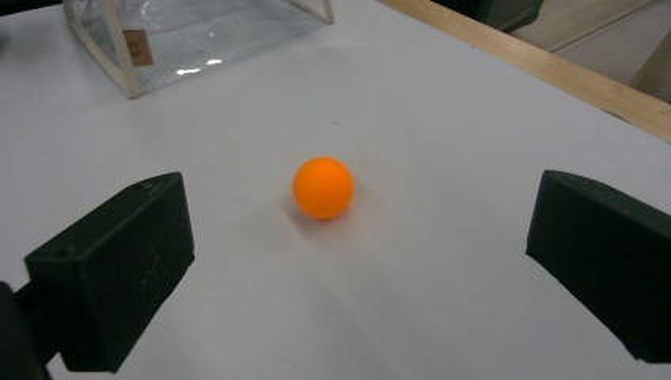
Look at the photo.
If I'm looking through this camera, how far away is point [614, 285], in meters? 0.068 m
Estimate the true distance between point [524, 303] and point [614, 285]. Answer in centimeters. 14.5 cm
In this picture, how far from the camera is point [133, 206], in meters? 0.069 m
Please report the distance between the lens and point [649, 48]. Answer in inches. 68.1 in
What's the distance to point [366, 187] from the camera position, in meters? 0.251 m
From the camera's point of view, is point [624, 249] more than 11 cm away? No
